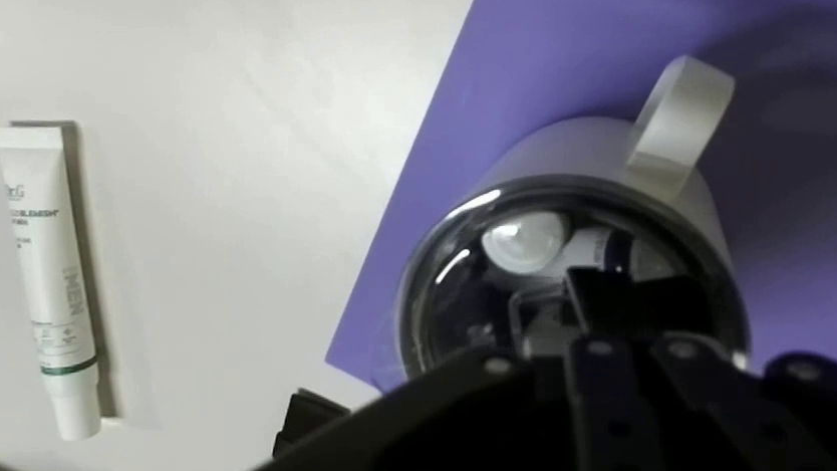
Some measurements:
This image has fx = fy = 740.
In this image, the depth of the white tube at (29, 145) is roughly 31.1 centimeters.
The longest visible dimension of the white tube at (29, 145) is 14.3 centimeters.
